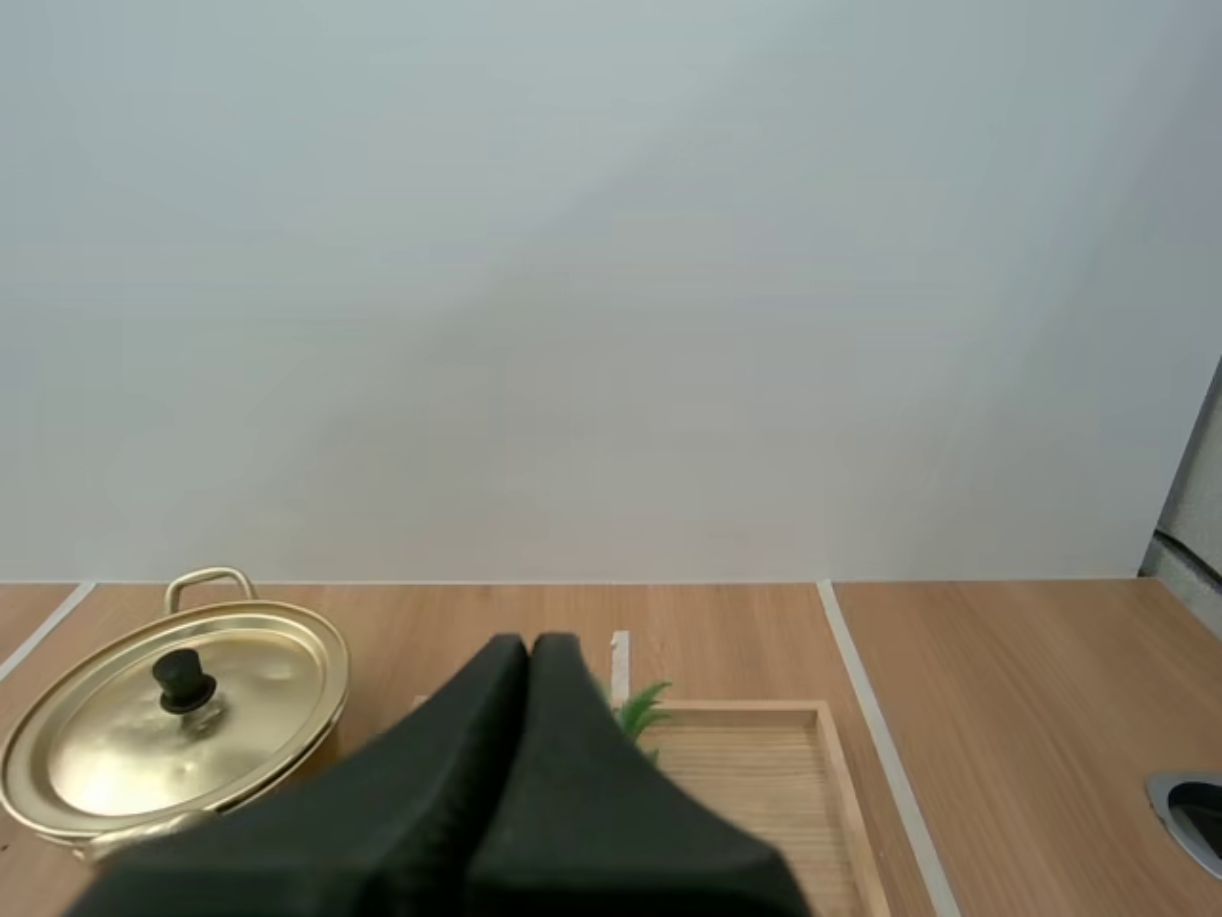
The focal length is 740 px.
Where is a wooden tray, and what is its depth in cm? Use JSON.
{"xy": [760, 763], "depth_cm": 43.9}
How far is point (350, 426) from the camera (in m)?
0.548
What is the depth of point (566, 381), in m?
0.526
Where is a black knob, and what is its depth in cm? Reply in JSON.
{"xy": [188, 688], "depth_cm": 39.3}
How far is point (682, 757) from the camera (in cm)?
44.3
